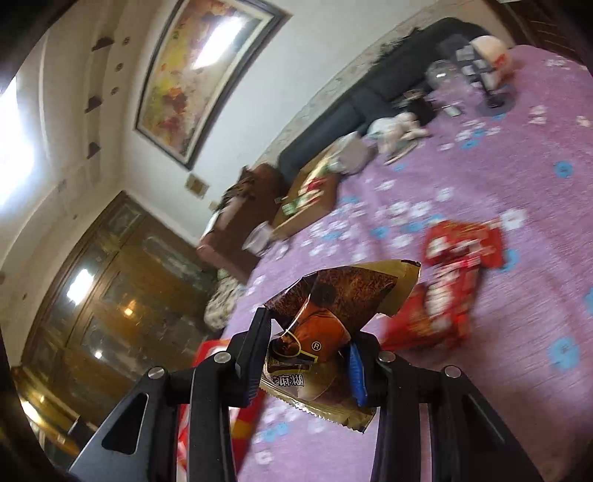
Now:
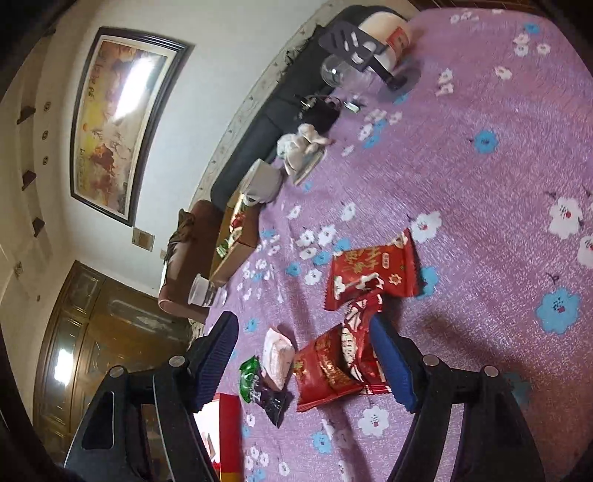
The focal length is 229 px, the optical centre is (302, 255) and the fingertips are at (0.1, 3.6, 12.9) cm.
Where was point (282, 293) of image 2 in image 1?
[363, 251]
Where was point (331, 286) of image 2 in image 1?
[424, 248]
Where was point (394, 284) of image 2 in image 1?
[486, 254]
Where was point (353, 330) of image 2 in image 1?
[450, 282]
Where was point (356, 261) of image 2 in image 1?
[456, 229]
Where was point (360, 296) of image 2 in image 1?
[454, 258]
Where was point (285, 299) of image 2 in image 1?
[366, 256]
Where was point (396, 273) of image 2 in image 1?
[492, 245]
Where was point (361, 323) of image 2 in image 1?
[458, 277]
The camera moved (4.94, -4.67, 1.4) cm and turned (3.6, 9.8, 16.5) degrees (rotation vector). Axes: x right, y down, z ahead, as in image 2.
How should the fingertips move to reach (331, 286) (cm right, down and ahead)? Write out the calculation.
In image 1: (424, 248)
Lens distortion: too large to triangulate
Estimated depth ≈ 17.9 cm
Right of the camera = (x - centre x) × depth / focal length = (331 - 302) × 17.9 / 229 = 2.3 cm
Down from the camera = (y - centre y) × depth / focal length = (286 - 255) × 17.9 / 229 = 2.4 cm
From the fingertips = (right, down, depth) - fingertips = (2.3, 2.4, 17.9) - (0.1, 3.6, 12.9) = (2.2, -1.2, 5.0) cm
Between the fingers? no
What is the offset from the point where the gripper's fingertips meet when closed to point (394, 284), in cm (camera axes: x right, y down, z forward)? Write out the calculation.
In image 1: (486, 254)
Lens distortion: too large to triangulate
Estimated depth ≈ 13.9 cm
Right of the camera ≈ 6.0 cm
Down from the camera ≈ 1.9 cm
From the fingertips = (right, down, depth) - fingertips = (6.0, 1.9, 13.9) - (0.1, 3.6, 12.9) = (5.9, -1.7, 1.0) cm
Between the fingers? no
